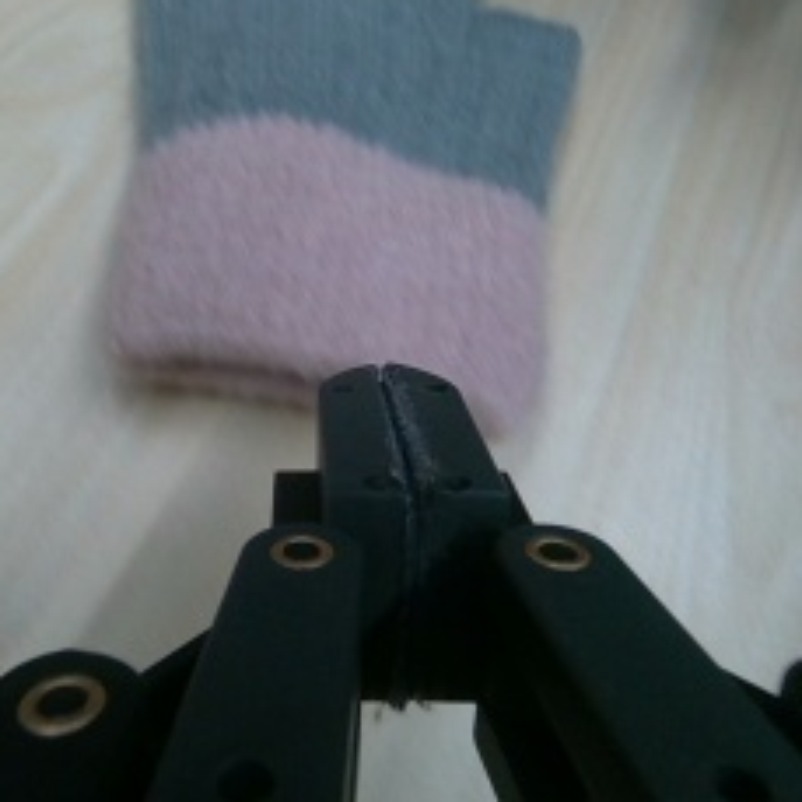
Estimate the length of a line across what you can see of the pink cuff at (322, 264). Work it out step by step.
Real size ≈ 8.5 cm
Edges: (125, 239), (542, 294)
Size in the image = √((542 - 125)² + (294 - 239)²) = 421 px
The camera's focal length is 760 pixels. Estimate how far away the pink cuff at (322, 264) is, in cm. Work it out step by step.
Distance = focal length · real size / size in the image = 760 · 8.5 / 421 = 15.3 cm
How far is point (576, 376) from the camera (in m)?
0.154
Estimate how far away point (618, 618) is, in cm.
6.2
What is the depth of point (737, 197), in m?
0.180
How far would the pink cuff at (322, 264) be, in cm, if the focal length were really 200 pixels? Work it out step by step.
Distance = focal length · real size / size in the image = 200 · 8.5 / 421 = 4.0 cm
